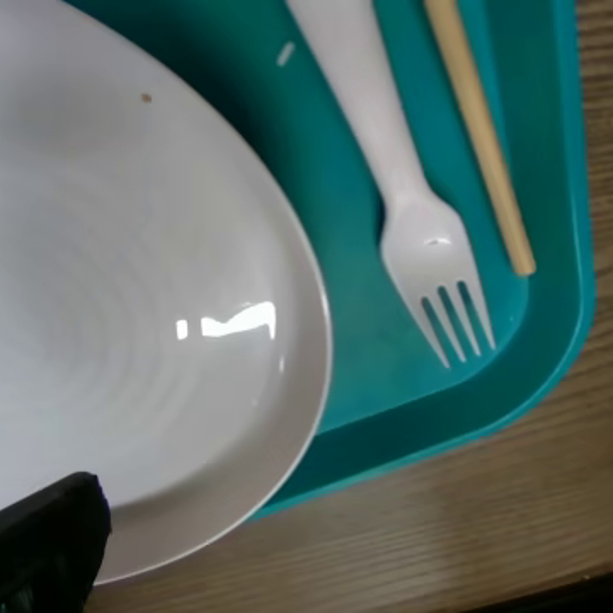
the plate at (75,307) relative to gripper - left 82 mm, then up 5 mm, then forward 67 mm
